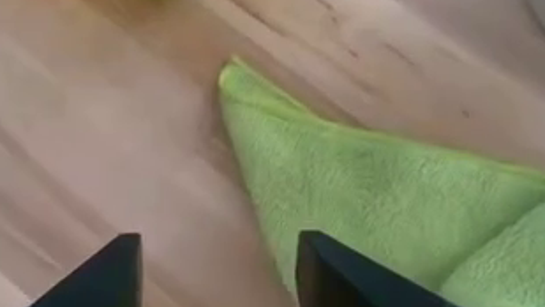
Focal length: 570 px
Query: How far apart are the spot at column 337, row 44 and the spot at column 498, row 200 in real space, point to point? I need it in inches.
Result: Approx. 3.9 inches
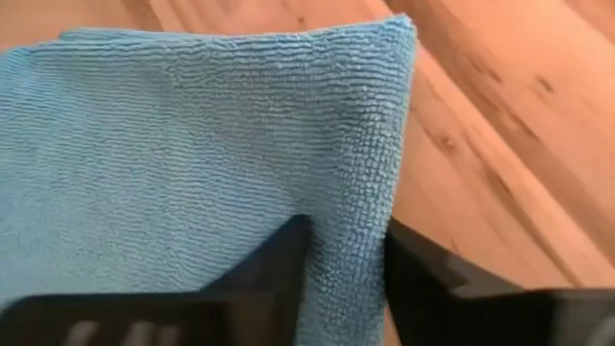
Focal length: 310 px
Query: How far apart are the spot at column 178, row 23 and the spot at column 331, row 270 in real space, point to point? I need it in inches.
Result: Approx. 5.2 inches
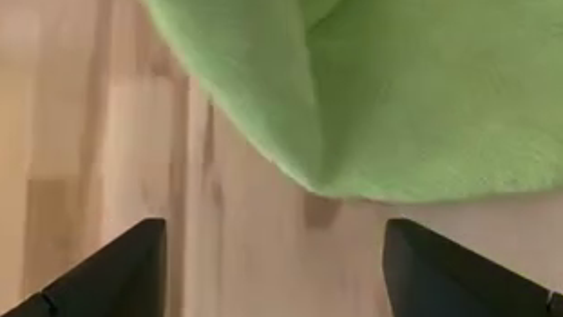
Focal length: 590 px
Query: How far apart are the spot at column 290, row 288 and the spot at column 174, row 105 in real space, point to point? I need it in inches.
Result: Approx. 4.2 inches
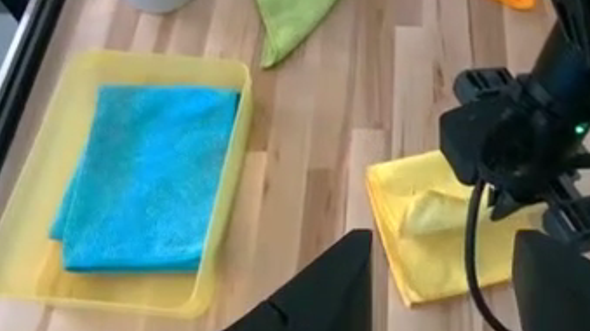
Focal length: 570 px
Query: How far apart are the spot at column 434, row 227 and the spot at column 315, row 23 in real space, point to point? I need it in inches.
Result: Approx. 11.7 inches
